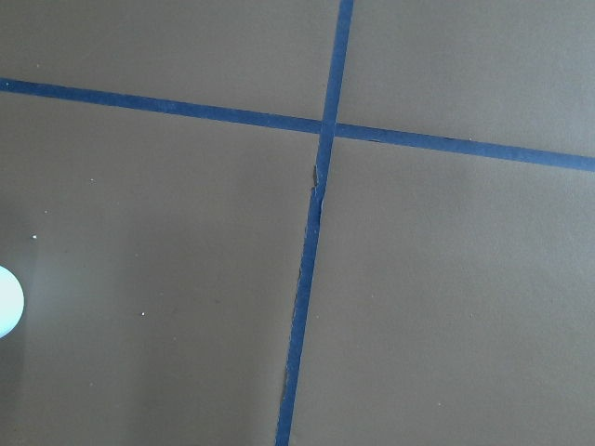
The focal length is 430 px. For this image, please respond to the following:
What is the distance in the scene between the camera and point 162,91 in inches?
12.62

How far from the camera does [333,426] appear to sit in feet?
1.032

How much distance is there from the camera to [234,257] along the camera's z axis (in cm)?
31.8

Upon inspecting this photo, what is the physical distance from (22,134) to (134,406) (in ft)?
0.722

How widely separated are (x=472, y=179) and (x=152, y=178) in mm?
236

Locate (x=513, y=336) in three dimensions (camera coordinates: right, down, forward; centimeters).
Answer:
(15.7, 8.4, 31.3)

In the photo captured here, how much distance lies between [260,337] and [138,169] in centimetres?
15.4

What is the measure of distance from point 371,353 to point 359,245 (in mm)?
79

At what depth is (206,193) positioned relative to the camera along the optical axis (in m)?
0.319

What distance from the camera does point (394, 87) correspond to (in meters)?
0.317

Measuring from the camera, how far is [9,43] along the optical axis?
32.3 centimetres

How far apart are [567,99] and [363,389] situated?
260 millimetres

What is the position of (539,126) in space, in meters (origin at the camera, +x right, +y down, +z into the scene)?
(0.176, -0.069, 0.314)

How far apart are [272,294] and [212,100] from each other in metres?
0.150

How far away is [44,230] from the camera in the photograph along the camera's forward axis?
0.321m

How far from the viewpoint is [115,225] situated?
12.59 inches

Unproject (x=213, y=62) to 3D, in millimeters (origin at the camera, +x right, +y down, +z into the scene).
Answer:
(-63, -118, 320)

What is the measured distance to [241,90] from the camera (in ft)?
1.047
